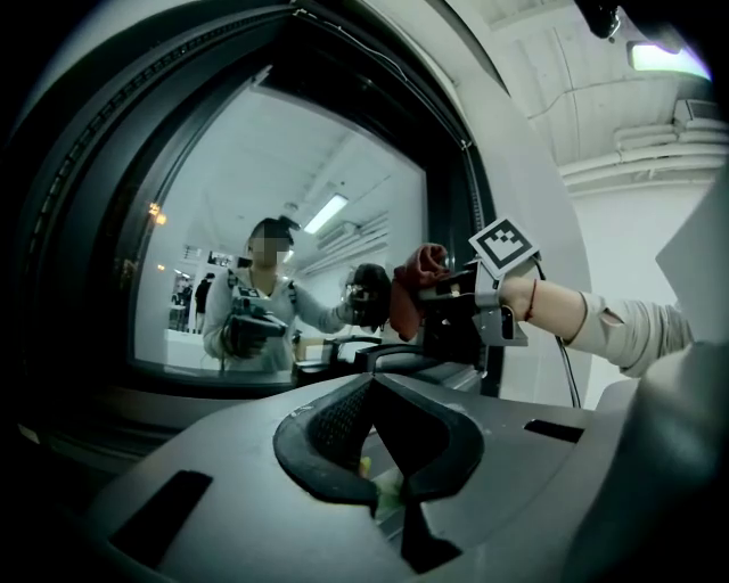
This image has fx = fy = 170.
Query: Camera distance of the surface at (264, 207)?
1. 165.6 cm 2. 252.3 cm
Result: 2
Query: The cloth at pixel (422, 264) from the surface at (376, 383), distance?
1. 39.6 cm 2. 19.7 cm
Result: 2
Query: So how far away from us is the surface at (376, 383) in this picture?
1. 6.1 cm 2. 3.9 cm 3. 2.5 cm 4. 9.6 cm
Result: 4
